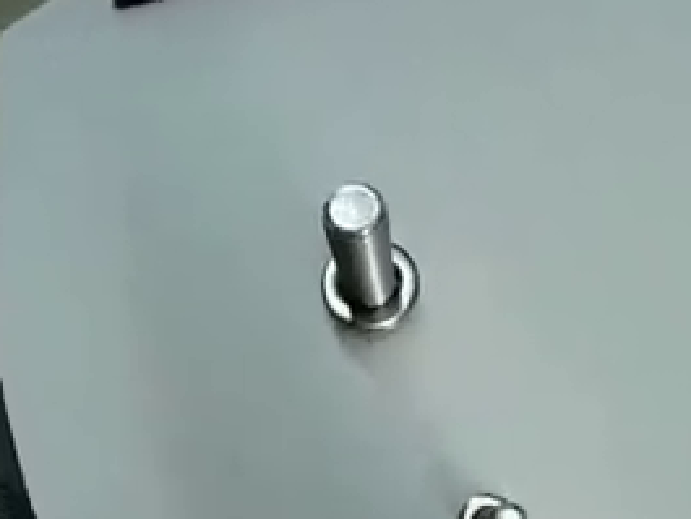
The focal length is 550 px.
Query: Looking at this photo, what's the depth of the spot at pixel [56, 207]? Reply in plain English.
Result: The spot at pixel [56, 207] is at a depth of 0.266 meters.
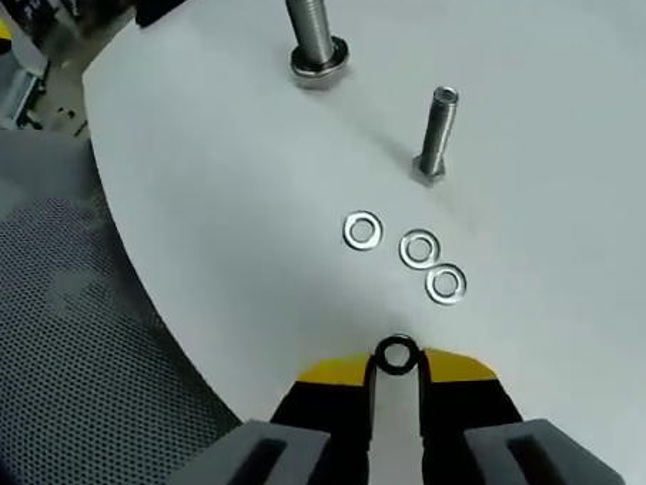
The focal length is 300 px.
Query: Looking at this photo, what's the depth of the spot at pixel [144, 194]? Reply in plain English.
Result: The spot at pixel [144, 194] is at a depth of 0.184 meters.
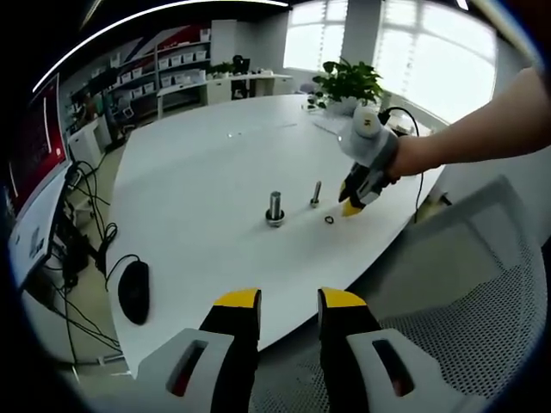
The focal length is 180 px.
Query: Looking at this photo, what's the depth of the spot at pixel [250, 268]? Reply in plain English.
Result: The spot at pixel [250, 268] is at a depth of 0.274 meters.
